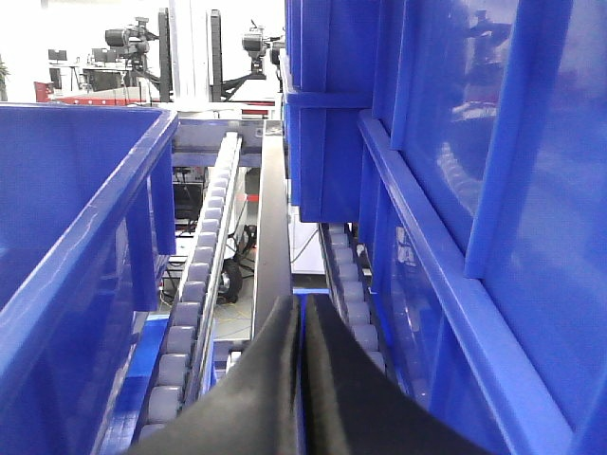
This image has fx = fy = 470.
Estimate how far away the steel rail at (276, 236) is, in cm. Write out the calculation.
Real span ≈ 3.9 cm
Opposite edges: (257, 235), (288, 237)
Apparent span = √((288 - 257)² + (237 - 235)²) = 31 px
Distance from the camera = focal length · real span / apparent span = 470 · 3.9 / 31 = 59.1 cm
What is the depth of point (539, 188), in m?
0.191
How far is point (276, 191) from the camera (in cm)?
70.4
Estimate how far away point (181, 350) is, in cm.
43.4
